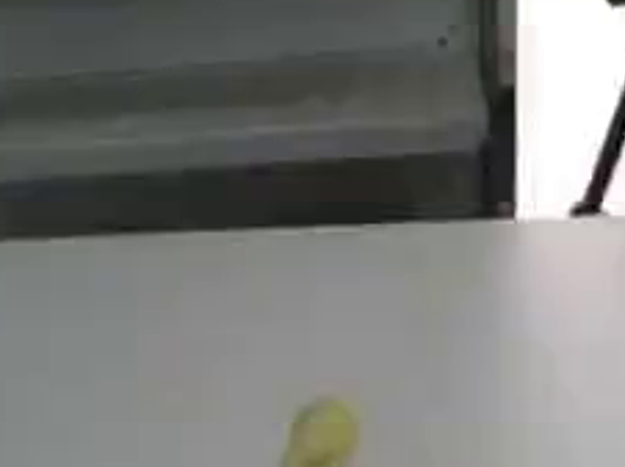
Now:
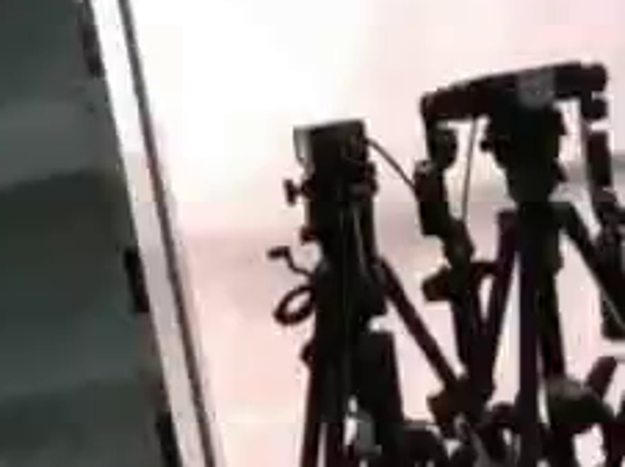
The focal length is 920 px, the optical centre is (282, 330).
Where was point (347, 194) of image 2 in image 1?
out of view
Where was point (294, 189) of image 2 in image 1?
out of view
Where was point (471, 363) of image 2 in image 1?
out of view
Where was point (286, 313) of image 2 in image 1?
out of view
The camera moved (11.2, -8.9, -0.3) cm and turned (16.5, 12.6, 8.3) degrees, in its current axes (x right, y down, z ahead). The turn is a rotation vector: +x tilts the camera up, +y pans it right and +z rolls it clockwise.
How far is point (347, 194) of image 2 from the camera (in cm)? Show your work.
Match in image 1: out of view, so can't triangulate
Depth ≈ 102.7 cm
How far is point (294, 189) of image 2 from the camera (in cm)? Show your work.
Match in image 1: out of view, so can't triangulate
Depth ≈ 117.1 cm
